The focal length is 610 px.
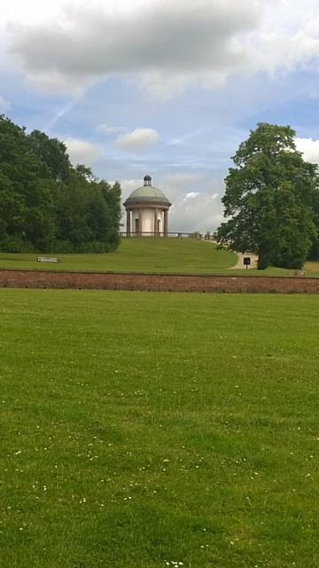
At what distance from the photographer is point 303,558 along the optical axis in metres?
4.03

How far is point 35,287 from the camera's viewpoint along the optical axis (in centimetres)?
2897

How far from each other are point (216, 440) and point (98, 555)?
96.0 inches

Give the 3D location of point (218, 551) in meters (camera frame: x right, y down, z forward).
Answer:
(0.40, 1.80, 4.09)

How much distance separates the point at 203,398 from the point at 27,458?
9.86 feet

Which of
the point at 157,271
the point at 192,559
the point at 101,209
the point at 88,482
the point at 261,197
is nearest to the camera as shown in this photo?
the point at 192,559

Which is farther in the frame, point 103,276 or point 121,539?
point 103,276

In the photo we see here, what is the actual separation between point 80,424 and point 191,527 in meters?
2.52

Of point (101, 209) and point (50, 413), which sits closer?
point (50, 413)

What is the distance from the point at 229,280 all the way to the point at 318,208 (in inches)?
1515

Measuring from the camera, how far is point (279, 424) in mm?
6949

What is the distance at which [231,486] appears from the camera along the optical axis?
5102 millimetres

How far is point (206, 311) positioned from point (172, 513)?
49.2 ft

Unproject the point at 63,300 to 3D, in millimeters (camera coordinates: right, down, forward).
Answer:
(-3397, 579, 21469)

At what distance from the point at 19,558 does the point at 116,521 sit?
767 millimetres

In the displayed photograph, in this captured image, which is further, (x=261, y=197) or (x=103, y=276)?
(x=261, y=197)

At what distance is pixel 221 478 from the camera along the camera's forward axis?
208 inches

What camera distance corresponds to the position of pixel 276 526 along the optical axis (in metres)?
4.45

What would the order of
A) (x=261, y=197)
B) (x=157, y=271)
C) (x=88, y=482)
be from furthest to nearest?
(x=261, y=197)
(x=157, y=271)
(x=88, y=482)

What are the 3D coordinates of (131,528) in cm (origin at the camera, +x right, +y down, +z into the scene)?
(-20, 175, 435)

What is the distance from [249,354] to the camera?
11.4m

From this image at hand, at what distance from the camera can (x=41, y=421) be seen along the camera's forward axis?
6.68 m

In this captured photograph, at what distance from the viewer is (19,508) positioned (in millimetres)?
4574
